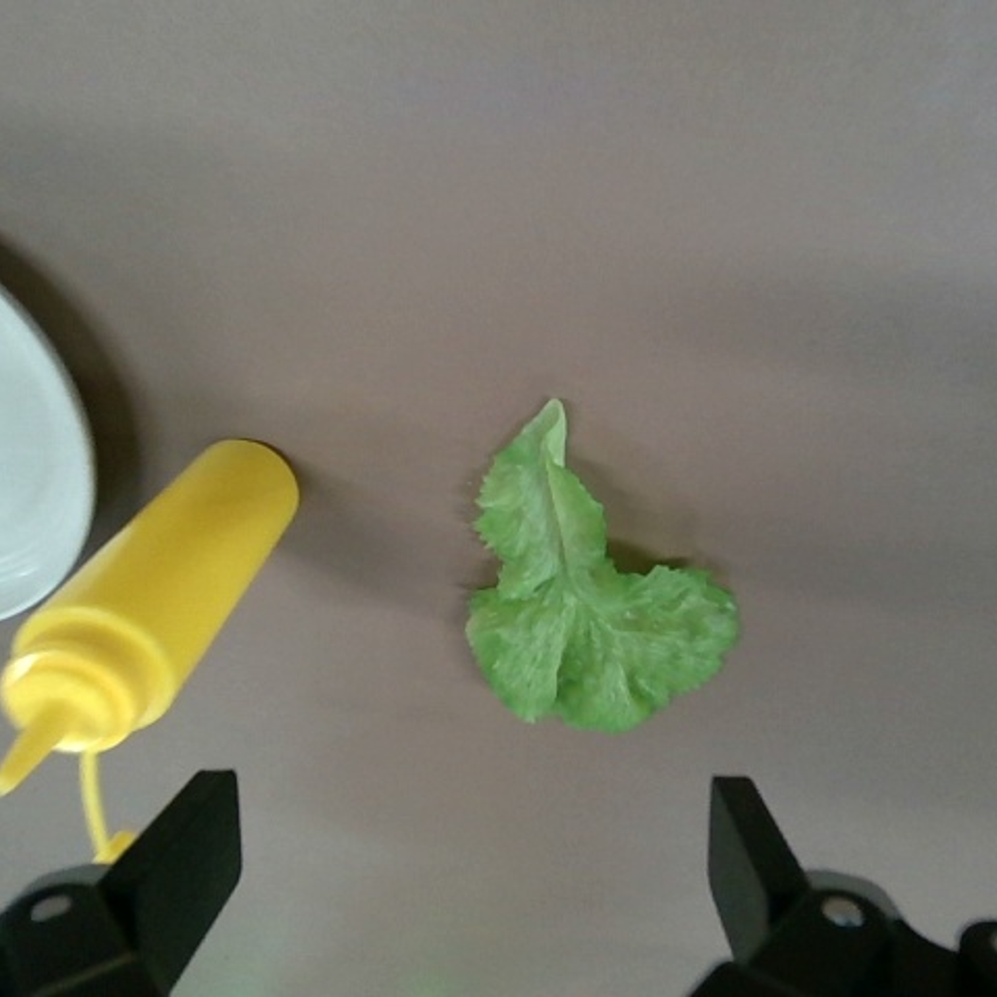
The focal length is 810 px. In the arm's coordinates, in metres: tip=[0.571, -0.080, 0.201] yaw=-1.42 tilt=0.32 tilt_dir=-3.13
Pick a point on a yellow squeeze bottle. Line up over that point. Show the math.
Yellow squeeze bottle: pixel (106, 653)
Spot straight below the gripper: (523, 449)
Gap right in the image ≈ -0.113 m
Gap up in the image ≈ -0.009 m
Image right, in the arm's axes = (cos(yaw), sin(yaw)) = (cos(-1.42), sin(-1.42)) = (0.150, -0.989)
Image up, in the arm's axes = (-sin(yaw), cos(yaw)) = (0.989, 0.150)
Move = gap right · image right + gap up · image up = -0.113 · (0.150, -0.989) + (-0.009) · (0.989, 0.150) = (-0.026, 0.110) m
Target = tip + move = (0.571, -0.080) + (-0.026, 0.110) = (0.545, 0.030) m
Distance to move = √((-0.026)² + 0.110²) = 0.113 m
Already lined up (within 0.02 m)? 0.113 ≥ 0.02, so no
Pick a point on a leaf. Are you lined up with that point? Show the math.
Leaf: pixel (593, 644)
Spot straight below the gripper: (523, 449)
Gap right in the image ≈ 0.030 m
Gap up in the image ≈ -0.093 m
Image right, in the arm's axes = (cos(yaw), sin(yaw)) = (cos(-1.42), sin(-1.42)) = (0.150, -0.989)
Image up, in the arm's axes = (-sin(yaw), cos(yaw)) = (0.989, 0.150)
Move = gap right · image right + gap up · image up = 0.030 · (0.150, -0.989) + (-0.093) · (0.989, 0.150) = (-0.087, -0.044) m
Target = tip + move = (0.571, -0.080) + (-0.087, -0.044) = (0.484, -0.124) m
Distance to move = √((-0.087)² + (-0.044)²) = 0.097 m
Lined up (within 0.02 m)? 0.097 ≥ 0.02, so no
